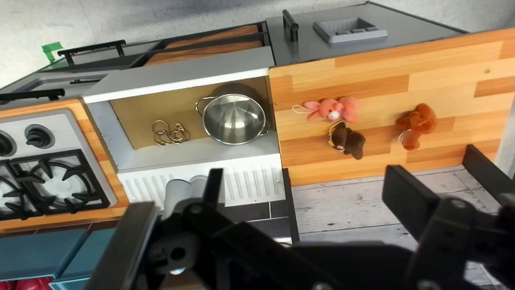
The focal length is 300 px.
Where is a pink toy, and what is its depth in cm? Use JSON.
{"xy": [328, 109], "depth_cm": 47.8}
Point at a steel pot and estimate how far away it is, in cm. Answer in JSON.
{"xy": [235, 123], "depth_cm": 59.4}
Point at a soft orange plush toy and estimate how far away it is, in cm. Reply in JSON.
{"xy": [417, 124], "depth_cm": 47.3}
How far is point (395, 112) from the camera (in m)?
0.51
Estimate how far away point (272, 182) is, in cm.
58.6
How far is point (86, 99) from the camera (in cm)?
51.1
